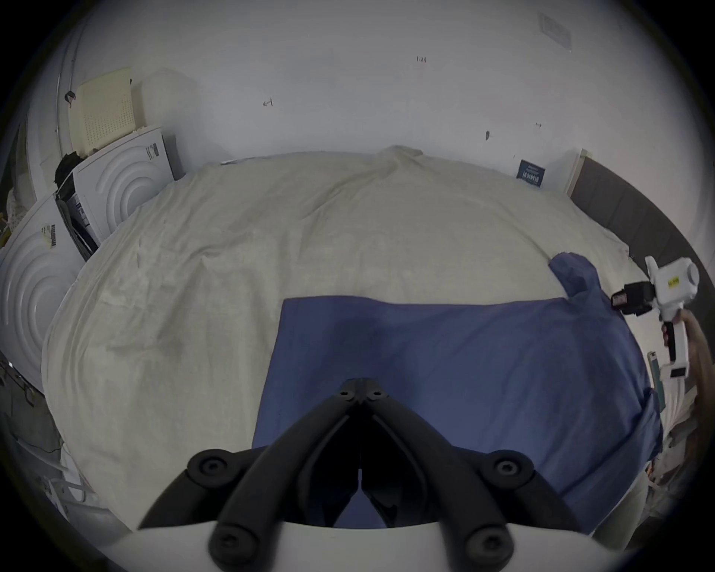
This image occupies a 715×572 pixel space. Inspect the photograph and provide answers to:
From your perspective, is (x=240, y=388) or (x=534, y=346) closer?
(x=240, y=388)

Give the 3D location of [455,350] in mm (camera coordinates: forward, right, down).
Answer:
(197, 100, 65)

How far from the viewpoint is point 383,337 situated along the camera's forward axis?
0.20 metres

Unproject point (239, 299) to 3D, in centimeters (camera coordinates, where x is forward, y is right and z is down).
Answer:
(22.5, -14.0, 1.6)

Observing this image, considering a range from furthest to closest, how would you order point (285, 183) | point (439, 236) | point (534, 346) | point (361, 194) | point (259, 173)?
1. point (259, 173)
2. point (285, 183)
3. point (361, 194)
4. point (439, 236)
5. point (534, 346)

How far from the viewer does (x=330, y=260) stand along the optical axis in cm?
27.3

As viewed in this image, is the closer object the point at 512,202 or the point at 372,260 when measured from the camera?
the point at 372,260

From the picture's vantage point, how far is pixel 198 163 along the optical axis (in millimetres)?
831

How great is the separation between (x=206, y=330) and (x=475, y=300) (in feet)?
1.06

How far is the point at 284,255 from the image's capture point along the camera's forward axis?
10.86 inches

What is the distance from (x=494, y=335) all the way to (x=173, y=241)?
0.55m

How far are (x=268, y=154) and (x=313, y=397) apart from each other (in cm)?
105.8

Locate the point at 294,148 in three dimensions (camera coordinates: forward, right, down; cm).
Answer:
(80.8, -28.7, -63.1)

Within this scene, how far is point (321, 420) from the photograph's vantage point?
0.07 m

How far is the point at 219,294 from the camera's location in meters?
0.23

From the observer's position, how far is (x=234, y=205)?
0.39 meters

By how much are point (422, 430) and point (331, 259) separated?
0.775ft

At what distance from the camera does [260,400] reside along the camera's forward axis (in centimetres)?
15.6

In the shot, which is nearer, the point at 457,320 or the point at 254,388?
the point at 254,388

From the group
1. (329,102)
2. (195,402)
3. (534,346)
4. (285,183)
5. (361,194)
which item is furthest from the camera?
(329,102)

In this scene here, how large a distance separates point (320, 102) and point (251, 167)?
16.17 inches

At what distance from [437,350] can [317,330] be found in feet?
0.40

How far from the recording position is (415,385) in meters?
0.17
